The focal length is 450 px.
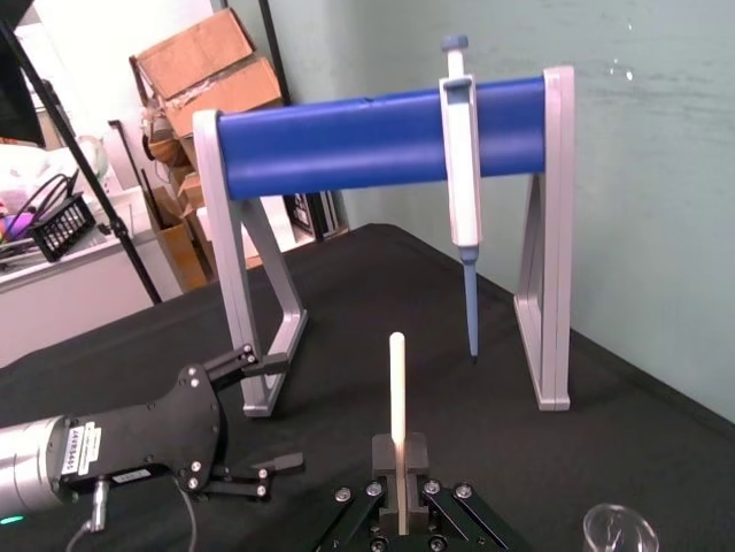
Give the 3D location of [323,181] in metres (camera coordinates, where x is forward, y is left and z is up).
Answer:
(0.371, 0.040, 0.084)

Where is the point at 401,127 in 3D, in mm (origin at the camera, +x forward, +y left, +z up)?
(348, -23, 120)

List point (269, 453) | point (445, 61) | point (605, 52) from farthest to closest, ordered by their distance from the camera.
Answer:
1. point (445, 61)
2. point (605, 52)
3. point (269, 453)

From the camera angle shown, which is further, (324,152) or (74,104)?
(74,104)

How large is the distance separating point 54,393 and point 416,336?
0.429 m

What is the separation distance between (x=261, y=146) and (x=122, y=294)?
92.4 centimetres

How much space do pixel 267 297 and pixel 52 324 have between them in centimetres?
75.1

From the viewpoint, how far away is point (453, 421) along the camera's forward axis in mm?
412

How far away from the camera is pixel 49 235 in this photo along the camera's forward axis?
100.9 cm

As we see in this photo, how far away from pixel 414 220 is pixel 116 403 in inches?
35.90

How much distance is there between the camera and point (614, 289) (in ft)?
2.493

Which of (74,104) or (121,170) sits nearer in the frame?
(74,104)

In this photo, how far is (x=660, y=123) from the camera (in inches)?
23.23

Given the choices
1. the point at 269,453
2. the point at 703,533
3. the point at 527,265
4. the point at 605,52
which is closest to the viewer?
the point at 703,533

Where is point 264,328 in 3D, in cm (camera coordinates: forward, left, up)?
(57.8, 13.7, -5.7)

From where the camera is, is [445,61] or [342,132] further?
[445,61]

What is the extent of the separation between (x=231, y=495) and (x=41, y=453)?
0.380ft

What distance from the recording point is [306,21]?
4.437 ft

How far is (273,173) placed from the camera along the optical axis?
37.3 centimetres

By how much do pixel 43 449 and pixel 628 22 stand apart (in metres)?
0.752

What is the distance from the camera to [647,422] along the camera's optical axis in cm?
38.3

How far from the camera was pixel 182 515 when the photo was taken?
1.210 feet

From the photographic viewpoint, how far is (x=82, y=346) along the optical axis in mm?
593
